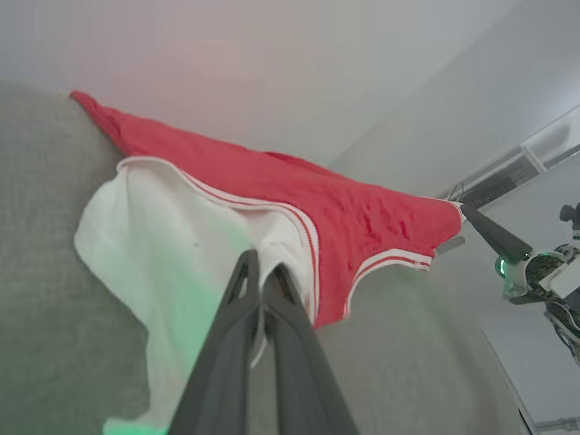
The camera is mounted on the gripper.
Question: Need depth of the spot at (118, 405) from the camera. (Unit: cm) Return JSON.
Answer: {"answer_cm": 13.7}

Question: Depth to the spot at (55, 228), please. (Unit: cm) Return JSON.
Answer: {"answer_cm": 16.4}

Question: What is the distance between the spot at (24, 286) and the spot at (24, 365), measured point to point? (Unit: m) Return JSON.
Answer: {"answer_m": 0.039}

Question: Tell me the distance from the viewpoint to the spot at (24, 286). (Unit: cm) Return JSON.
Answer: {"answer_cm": 13.8}

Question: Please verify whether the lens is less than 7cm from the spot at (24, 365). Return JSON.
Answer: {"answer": false}

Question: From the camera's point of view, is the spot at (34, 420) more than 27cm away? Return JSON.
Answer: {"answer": false}

